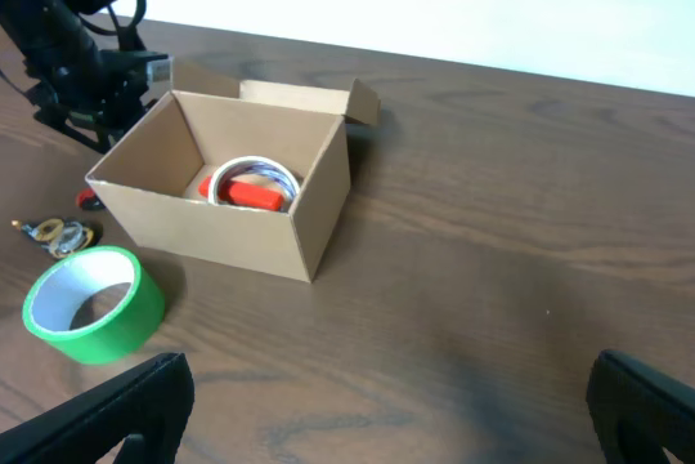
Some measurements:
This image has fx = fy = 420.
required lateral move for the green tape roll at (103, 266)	left
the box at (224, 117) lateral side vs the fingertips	left
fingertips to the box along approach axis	37.9 cm
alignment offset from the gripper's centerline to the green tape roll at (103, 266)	25.9 cm to the left, then 11.5 cm down
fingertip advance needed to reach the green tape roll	25.5 cm
